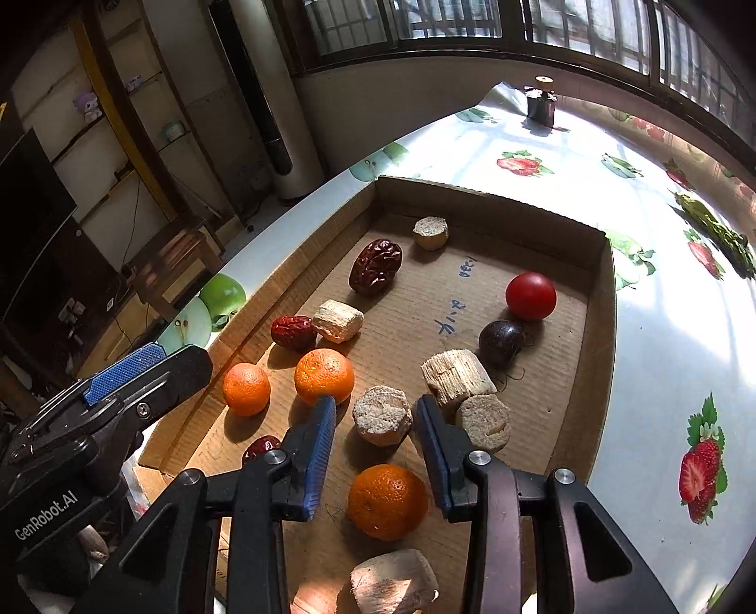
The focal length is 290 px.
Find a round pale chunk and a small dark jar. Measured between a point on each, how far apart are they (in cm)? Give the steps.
Round pale chunk: pixel (382, 420), depth ~ 12.7 cm
Small dark jar: pixel (541, 106), depth ~ 34.1 cm
Gap across the image ~ 52.8 cm
Depth gap = 34.1 - 12.7 = 21.4 cm
Straight-line distance = sqrt(gap across the image**2 + depth gap**2) = sqrt(52.8**2 + 21.4**2) = 57.0 cm
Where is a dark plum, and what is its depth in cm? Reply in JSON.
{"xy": [500, 340], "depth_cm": 14.1}
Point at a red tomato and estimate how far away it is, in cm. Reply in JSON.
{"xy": [530, 294], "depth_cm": 14.7}
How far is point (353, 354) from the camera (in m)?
0.175
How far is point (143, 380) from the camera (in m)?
0.080
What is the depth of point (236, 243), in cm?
164.4
